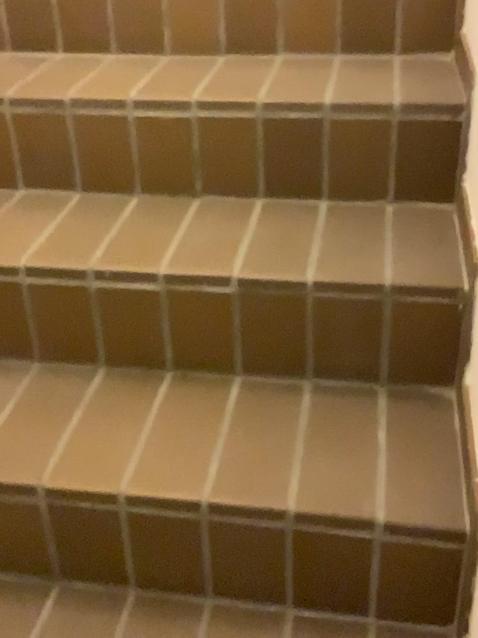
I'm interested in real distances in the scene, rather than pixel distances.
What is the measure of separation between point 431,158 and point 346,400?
414 mm

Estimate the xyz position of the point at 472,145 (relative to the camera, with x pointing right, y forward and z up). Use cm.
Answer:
(32, 134, 24)

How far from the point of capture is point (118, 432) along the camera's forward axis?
1.35 metres

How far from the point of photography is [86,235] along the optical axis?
1496mm

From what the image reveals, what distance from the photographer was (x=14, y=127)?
1622 mm

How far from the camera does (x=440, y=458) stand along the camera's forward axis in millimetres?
1267

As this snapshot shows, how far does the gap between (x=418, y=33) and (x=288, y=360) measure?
68 centimetres

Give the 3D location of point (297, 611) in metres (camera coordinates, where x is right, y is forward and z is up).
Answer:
(0.07, 1.28, -0.38)

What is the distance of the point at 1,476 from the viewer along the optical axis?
1.26 m

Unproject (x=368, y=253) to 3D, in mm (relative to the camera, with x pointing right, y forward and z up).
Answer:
(190, 1417, 97)

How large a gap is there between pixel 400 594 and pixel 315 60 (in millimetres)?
916

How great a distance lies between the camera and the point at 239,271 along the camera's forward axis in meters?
1.38

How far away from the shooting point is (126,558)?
130cm

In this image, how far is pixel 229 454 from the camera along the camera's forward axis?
129 cm

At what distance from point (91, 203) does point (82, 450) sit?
0.47 m

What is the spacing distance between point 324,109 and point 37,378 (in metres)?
0.62

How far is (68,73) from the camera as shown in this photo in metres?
1.68
